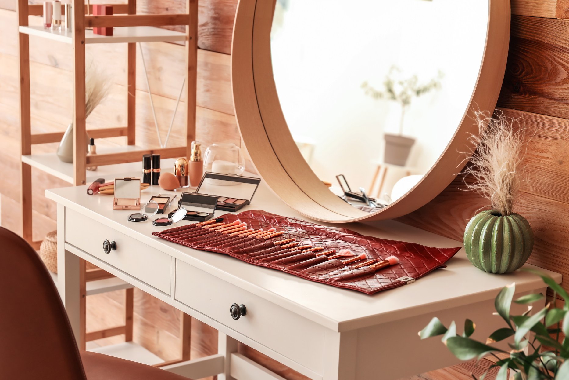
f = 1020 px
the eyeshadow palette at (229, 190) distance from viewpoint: 2.45 metres
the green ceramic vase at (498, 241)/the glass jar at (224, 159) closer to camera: the green ceramic vase
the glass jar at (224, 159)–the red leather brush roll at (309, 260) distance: 0.64 metres
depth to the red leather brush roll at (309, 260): 1.99 metres
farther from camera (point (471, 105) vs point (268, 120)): point (268, 120)
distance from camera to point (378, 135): 2.25 metres
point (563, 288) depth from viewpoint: 2.02 metres
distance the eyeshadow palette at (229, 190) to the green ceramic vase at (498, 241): 0.75 metres
